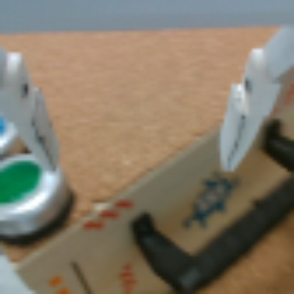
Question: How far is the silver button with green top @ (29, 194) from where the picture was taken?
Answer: 278 mm

